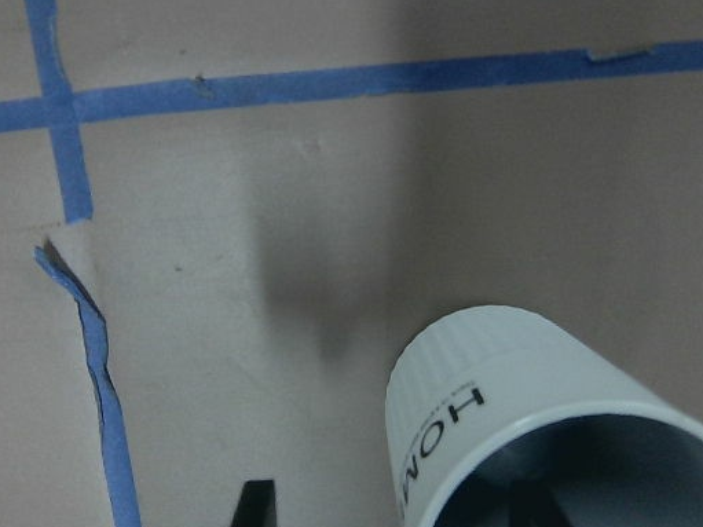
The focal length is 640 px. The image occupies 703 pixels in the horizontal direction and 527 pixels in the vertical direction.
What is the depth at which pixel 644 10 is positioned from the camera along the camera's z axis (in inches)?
8.34

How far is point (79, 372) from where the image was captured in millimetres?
228

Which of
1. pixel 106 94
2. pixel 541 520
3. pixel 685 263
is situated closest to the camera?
pixel 541 520

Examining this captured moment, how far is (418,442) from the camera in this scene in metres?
0.16

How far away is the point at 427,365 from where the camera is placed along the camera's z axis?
19.9 cm

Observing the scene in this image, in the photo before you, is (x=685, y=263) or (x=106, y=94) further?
(x=685, y=263)

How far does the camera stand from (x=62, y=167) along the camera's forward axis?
8.40 inches

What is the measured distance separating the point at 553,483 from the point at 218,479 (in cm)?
12.4

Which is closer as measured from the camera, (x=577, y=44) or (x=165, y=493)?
(x=577, y=44)

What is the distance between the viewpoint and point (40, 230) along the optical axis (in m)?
0.22

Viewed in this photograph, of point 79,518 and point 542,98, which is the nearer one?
point 542,98

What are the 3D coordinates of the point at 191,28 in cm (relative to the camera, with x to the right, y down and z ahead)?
(-5.1, -7.6, 20.7)

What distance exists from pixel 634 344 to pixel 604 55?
10.4 cm

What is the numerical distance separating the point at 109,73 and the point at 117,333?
8.9 centimetres

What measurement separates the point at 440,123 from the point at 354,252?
0.173 feet

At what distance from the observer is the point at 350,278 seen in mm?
226

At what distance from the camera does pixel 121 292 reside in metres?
0.22

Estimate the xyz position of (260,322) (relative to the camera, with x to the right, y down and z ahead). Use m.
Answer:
(-0.033, 0.021, 0.228)

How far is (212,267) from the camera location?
223 millimetres

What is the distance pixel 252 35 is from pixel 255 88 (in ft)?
0.06

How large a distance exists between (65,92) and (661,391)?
23.7 cm

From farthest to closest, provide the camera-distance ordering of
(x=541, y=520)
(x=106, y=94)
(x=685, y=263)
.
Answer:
(x=685, y=263) > (x=106, y=94) > (x=541, y=520)

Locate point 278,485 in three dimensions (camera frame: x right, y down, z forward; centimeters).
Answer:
(-2.8, 8.5, 24.1)
